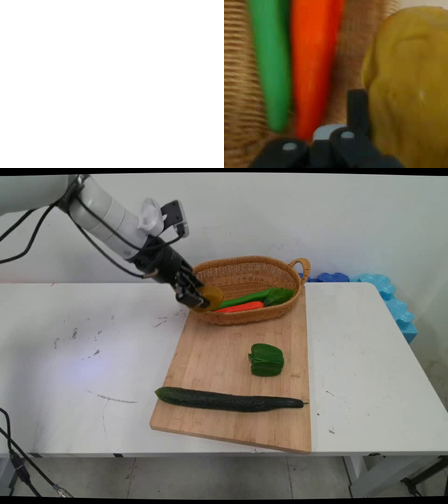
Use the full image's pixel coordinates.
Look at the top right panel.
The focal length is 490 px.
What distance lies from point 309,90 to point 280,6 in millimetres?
65

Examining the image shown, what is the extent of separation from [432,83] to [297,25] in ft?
0.604

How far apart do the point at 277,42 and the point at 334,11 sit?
4.5 cm

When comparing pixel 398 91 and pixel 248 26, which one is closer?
pixel 398 91

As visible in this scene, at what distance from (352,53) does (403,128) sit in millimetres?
175

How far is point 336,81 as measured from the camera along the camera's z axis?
0.343m

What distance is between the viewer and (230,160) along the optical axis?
1.150 feet

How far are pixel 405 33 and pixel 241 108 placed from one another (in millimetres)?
199

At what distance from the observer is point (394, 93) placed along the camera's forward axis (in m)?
0.173

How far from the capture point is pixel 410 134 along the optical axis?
16.9 cm

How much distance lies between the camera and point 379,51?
0.186m

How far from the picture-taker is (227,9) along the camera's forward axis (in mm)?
378

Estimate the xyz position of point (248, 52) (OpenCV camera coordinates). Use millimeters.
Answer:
(-64, -23, 368)

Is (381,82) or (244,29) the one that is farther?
(244,29)

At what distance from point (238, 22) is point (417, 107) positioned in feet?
0.775

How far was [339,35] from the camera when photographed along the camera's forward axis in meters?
0.354

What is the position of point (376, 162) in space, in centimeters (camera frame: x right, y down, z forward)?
(1.0, 1.9, 12.3)

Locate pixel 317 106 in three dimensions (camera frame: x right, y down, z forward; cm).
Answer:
(-1.2, 1.5, 32.9)

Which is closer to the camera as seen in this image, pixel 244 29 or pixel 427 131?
pixel 427 131

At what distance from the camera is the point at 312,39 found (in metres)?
0.334

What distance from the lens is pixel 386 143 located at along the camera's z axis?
0.565 ft
